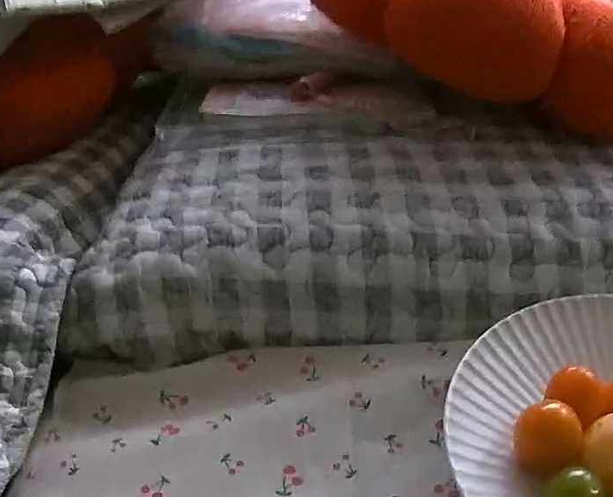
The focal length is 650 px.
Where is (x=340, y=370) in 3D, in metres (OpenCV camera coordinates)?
(0.020, 0.071, 0.375)

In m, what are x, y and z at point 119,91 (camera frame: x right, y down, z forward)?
(-0.177, -0.155, 0.592)

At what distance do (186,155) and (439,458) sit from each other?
0.291 m

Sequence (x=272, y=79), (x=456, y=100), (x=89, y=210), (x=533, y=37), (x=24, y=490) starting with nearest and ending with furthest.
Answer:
(x=24, y=490) → (x=533, y=37) → (x=89, y=210) → (x=456, y=100) → (x=272, y=79)

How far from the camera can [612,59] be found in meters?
0.430

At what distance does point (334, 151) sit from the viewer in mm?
471

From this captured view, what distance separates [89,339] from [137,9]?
28.8 cm

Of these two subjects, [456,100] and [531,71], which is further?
[456,100]

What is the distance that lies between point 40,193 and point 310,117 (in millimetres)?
215

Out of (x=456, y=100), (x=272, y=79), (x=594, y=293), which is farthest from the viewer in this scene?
(x=272, y=79)

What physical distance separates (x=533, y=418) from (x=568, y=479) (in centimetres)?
3.3

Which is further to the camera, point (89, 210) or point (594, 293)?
point (89, 210)

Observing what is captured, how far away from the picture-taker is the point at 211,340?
0.392m

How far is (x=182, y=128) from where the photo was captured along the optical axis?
0.482 meters

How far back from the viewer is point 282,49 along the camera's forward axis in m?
0.568

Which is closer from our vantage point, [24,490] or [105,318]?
[24,490]

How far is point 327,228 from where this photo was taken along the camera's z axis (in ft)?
1.299

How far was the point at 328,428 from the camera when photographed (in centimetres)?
33.9

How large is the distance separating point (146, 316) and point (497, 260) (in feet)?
0.701

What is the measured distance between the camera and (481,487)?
10.17 inches

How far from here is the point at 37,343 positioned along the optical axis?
1.150 feet

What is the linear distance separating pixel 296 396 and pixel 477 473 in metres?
0.124

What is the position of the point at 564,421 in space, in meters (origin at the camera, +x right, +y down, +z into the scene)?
(0.116, 0.075, 0.269)
